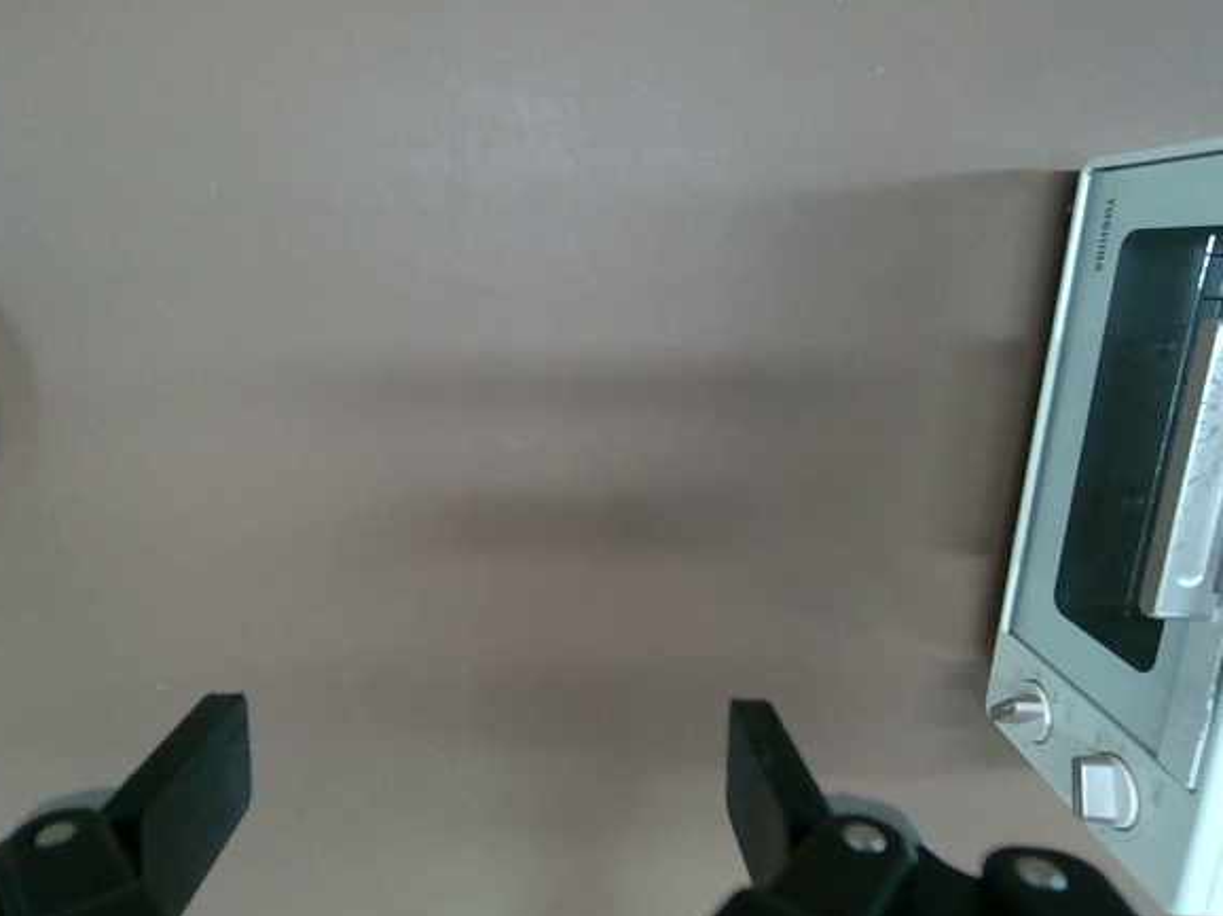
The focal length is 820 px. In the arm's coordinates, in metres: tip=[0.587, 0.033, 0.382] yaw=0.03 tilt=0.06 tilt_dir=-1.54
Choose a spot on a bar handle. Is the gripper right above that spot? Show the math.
Bar handle: at (1192, 479)
Spot straight below the gripper: (543, 390)
Gap right in the image ≈ 0.285 m
Gap up in the image ≈ -0.016 m
Image right, in the arm's axes = (cos(yaw), sin(yaw)) = (cos(0.03), sin(0.03)) = (1.000, 0.030)
Image up, in the arm's axes = (-sin(yaw), cos(yaw)) = (-0.030, 1.000)
Move = gap right × image right + gap up × image up = 0.285 × (1.000, 0.030) + (-0.016) × (-0.030, 1.000) = (0.285, -0.007) m
Target = tip + move = (0.587, 0.033) + (0.285, -0.007) = (0.872, 0.026) m
Length of the move = √(0.285² + (-0.007)²) = 0.285 m
Lined up (within 0.02 m)? 0.285 ≥ 0.02, so no
